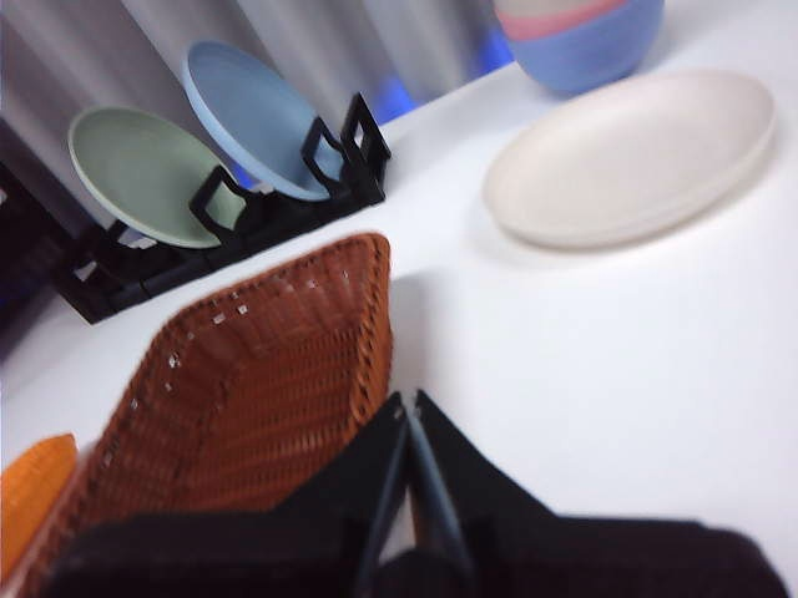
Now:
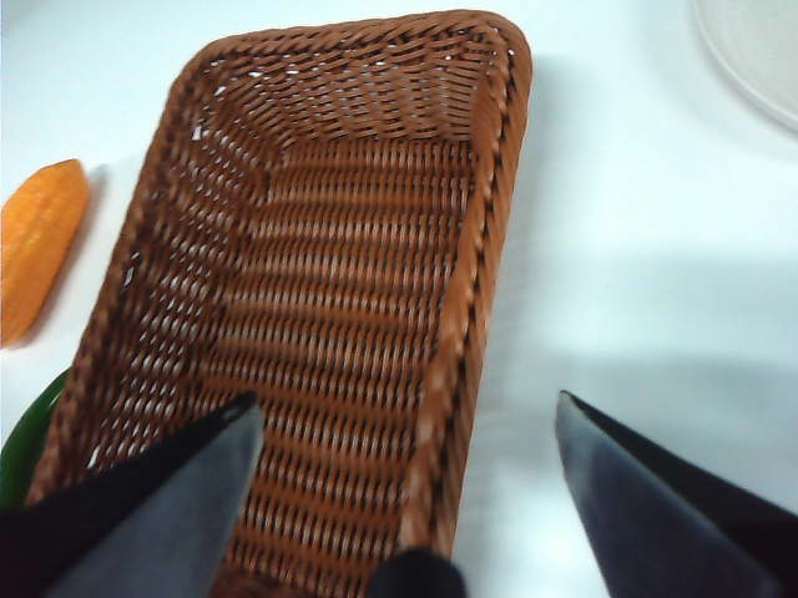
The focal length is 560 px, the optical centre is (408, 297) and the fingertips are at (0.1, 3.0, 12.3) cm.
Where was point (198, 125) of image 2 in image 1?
[173, 358]
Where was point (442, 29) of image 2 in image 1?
[335, 246]
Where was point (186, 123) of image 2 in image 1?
[163, 357]
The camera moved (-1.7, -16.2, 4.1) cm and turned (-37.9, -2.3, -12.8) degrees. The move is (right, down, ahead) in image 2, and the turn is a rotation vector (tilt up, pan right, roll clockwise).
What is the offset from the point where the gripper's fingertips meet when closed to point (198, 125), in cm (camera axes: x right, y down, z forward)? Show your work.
In image 1: (173, 358)
Lens distortion: small
Corrected for the turn = (173, 358) rotated by (37.9, 2.3, 12.8) degrees = (194, -111)
Parallax in y = -111 - 125 = -236 px
Pixels from centre = -111 - 297 = -408 px
Depth = (focal length * move down - pixels from centre * move ahead) / parallax = (560 * (-16.2) - (-408) * 4.1) / (-236) = (-9072 - (-1672.8)) / (-236) = -7399.2 / (-236) = 31.4 cm
Right of the camera = (x - centre x) * depth / focal length = (198 - 408) * 31.4 / 560 = -11.8 cm
Down from the camera = (y - centre y) * depth / focal length = (125 - 297) * 31.4 / 560 = -9.6 cm
Offset = (right, down, depth) - fingertips = (-11.8, -9.6, 31.4) - (0.1, 3.0, 12.3) = (-11.9, -12.6, 19.1) cm
Would closing now pinch that exact spot? no
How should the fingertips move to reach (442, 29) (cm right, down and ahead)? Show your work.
In image 1: (335, 246)
Lens distortion: small
Corrected for the turn = (335, 246) rotated by (37.9, 2.3, 12.8) degrees = (407, -243)
Parallax in y = -243 - 29 = -272 px
Pixels from centre = -243 - 297 = -540 px
Depth = (focal length * move down - pixels from centre * move ahead) / parallax = (560 * (-16.2) - (-540) * 4.1) / (-272) = (-9072 - (-2214)) / (-272) = -6858 / (-272) = 25.2 cm
Right of the camera = (x - centre x) * depth / focal length = (442 - 408) * 25.2 / 560 = 1.5 cm
Down from the camera = (y - centre y) * depth / focal length = (29 - 297) * 25.2 / 560 = -12.1 cm
Offset = (right, down, depth) - fingertips = (1.5, -12.1, 25.2) - (0.1, 3.0, 12.3) = (1.4, -15.1, 12.9) cm
Would closing now pinch that exact spot? no
